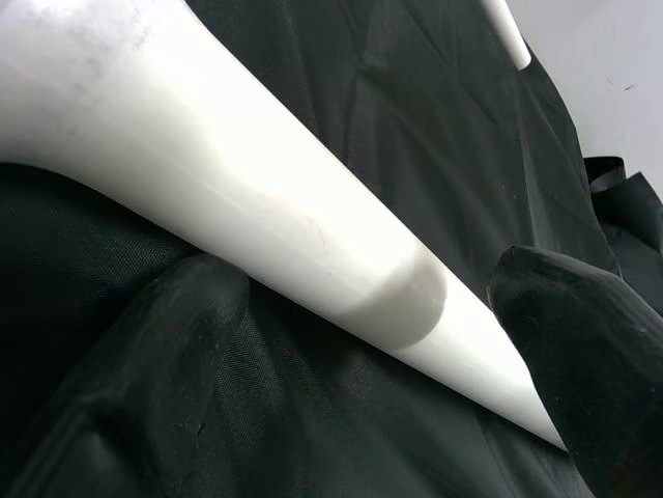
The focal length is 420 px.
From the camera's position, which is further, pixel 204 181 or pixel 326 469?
pixel 326 469

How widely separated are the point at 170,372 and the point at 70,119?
0.132ft

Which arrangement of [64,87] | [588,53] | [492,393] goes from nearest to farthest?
[64,87] < [492,393] < [588,53]

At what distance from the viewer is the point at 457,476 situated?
0.480 feet

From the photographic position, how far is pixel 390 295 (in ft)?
0.347

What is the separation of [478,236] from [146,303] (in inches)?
6.06

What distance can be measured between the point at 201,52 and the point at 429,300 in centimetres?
7.9

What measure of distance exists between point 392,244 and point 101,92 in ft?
0.226

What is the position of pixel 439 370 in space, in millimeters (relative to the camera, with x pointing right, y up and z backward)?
(32, -38, -129)

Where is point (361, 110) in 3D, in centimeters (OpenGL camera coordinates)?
(0.9, 4.9, -15.3)

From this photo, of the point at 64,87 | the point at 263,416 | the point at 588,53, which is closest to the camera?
the point at 64,87

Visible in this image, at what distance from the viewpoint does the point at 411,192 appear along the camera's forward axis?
16.3 centimetres

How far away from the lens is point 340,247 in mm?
95

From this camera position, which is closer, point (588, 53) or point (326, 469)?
point (326, 469)

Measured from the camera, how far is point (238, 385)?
0.100 meters

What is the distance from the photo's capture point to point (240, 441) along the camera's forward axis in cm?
9.7

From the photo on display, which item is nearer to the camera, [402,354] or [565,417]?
[565,417]

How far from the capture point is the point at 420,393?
14.4cm

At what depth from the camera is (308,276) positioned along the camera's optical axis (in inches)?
3.77

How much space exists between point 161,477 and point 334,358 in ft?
0.219

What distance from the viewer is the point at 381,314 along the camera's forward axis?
10.8cm

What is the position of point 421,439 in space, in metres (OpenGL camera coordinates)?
(0.028, -0.064, -0.139)

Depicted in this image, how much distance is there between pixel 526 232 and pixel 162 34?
0.221 m
